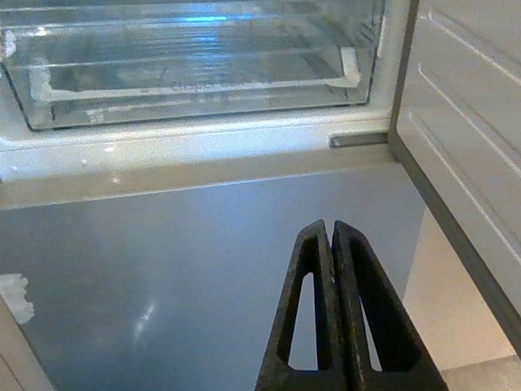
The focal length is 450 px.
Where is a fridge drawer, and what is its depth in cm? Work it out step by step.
Position in the image: (180, 68)
Edges: (1, 65), (373, 65)
Apparent span = 373 − 1 = 372 px
True span ≈ 44.4 cm
Depth = focal length × true span ÷ apparent span = 450 × 44.4 ÷ 372 = 53.7 cm
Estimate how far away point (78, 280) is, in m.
0.574
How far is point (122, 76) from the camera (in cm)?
52.7
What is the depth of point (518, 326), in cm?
33.0
